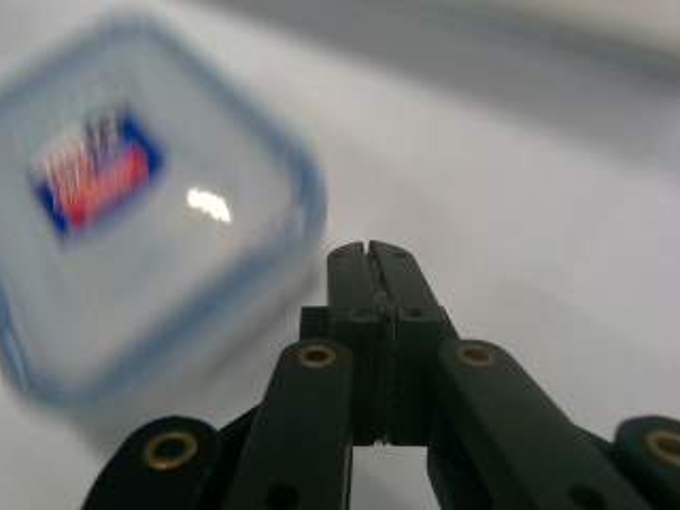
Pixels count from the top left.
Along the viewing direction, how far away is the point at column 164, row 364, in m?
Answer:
0.16 metres
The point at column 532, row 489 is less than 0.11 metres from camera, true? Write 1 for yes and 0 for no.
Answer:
1
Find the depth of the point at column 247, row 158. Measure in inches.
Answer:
8 inches
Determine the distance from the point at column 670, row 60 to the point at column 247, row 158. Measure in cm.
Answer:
16 centimetres
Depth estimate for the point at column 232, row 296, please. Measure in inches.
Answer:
7 inches
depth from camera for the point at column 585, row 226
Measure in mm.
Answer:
157 millimetres
